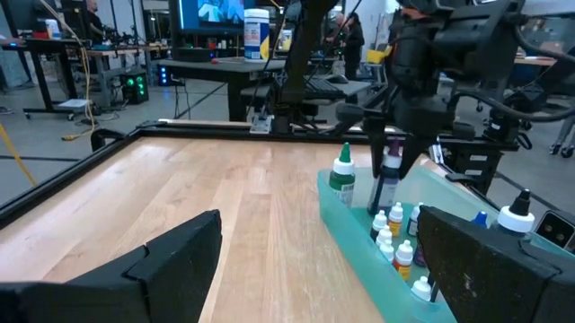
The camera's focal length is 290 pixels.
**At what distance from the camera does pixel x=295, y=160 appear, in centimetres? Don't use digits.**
sixty-four centimetres

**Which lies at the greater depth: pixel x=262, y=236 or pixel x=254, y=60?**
pixel x=254, y=60

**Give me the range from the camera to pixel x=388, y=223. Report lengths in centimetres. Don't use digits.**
forty centimetres

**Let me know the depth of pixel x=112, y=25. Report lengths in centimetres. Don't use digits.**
three hundred ninety-four centimetres

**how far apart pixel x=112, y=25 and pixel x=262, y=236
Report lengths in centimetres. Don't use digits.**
four hundred seventy-three centimetres

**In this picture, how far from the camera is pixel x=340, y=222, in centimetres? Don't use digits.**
thirty-six centimetres

